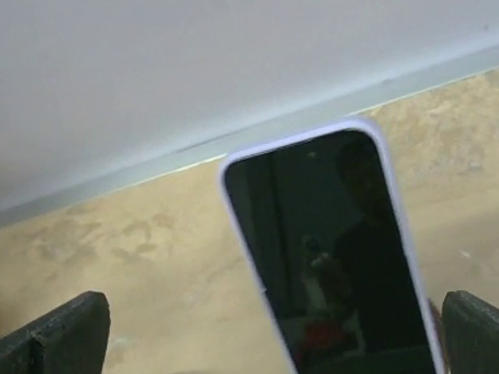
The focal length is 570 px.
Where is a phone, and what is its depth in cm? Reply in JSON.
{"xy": [310, 188], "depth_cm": 24.3}
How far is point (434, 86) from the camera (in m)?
0.443
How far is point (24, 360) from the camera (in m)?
0.101
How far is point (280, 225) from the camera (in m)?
0.253
